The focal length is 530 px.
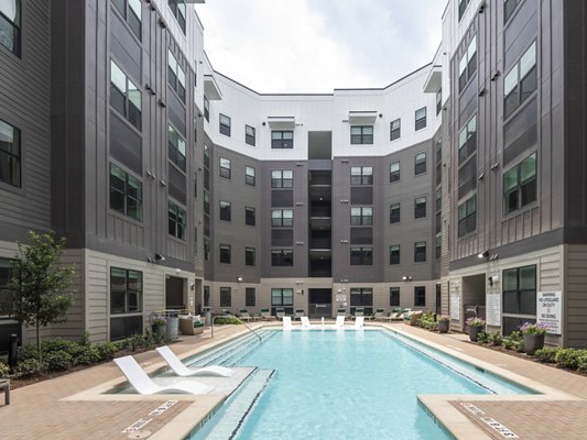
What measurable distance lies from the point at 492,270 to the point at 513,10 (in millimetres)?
8640

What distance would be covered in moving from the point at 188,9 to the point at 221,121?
468 inches

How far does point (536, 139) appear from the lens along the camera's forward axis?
582 inches

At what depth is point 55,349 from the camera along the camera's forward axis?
1243cm

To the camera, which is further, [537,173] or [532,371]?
[537,173]

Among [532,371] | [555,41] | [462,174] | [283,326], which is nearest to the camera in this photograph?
[532,371]

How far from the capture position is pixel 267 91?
42188mm

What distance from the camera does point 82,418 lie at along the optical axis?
732 cm

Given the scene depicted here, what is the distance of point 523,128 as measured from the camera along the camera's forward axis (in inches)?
626

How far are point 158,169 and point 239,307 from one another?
19.0 meters

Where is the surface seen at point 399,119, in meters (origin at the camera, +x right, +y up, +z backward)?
(7.69, 7.33, -38.59)

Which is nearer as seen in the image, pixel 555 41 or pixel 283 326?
pixel 555 41

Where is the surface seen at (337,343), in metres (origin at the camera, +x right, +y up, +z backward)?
(1.77, -4.97, -21.29)

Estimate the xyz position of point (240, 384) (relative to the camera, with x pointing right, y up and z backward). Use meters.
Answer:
(-1.05, -3.27, -10.59)

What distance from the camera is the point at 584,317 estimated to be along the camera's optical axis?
12.8m

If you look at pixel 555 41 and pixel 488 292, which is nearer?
pixel 555 41

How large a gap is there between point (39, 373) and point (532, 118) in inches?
558

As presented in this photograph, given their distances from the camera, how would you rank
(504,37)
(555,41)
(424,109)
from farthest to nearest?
(424,109) → (504,37) → (555,41)

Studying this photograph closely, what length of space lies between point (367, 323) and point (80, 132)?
21.8 meters

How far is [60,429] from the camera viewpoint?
6747 mm

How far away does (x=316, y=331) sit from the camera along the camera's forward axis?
90.7ft

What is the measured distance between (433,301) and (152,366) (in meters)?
26.2

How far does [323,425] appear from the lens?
8143mm
